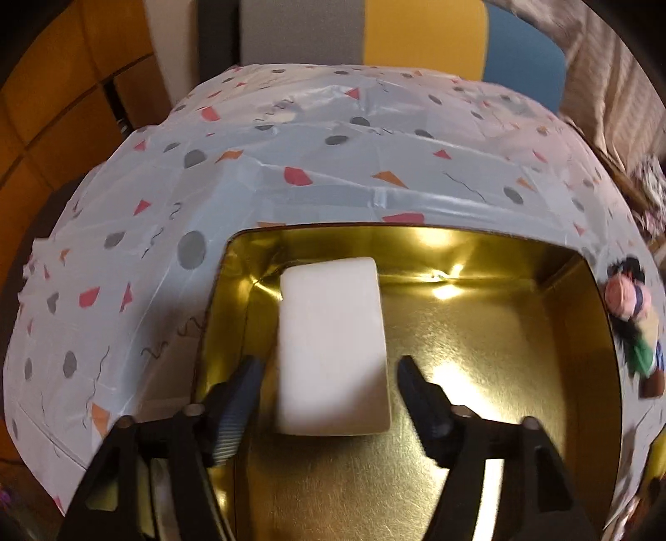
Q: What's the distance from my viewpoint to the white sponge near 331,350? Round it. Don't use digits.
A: Thirteen centimetres
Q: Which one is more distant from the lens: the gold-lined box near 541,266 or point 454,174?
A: Point 454,174
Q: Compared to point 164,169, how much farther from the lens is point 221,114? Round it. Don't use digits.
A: Four centimetres
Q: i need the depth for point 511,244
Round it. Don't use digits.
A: Fourteen centimetres
